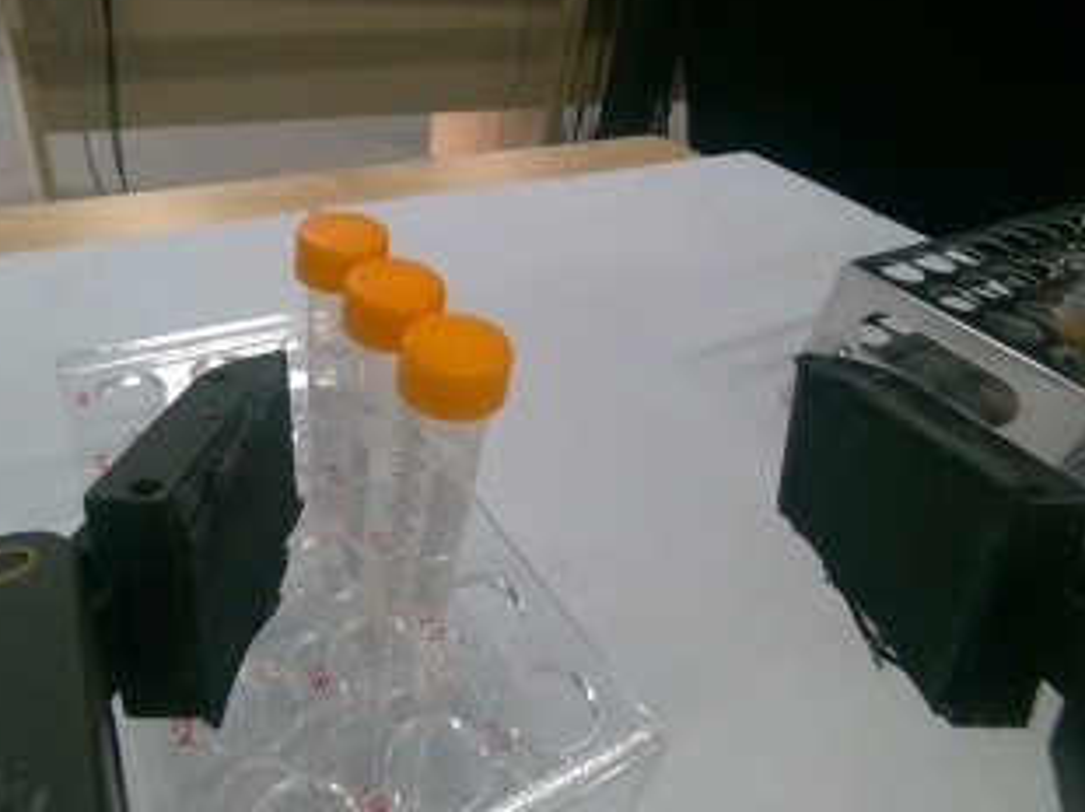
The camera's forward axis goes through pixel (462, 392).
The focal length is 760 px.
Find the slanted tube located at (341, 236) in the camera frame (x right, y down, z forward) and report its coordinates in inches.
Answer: (-1.0, -1.4, 6.7)
